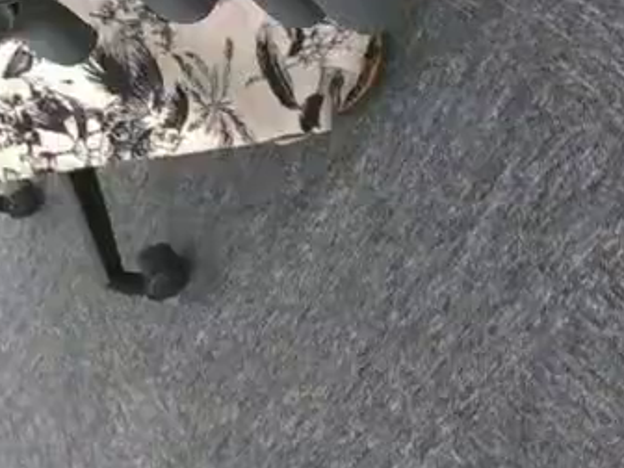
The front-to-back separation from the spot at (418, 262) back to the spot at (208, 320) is 4.9 inches.
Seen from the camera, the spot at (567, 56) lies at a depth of 20.7 inches.
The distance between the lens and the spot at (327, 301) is 24.0 inches.
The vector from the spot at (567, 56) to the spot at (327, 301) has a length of 9.2 inches.
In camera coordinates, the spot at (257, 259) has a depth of 26.2 inches.
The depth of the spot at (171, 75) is 19.8 inches.
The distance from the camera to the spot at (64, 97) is 18.9 inches.
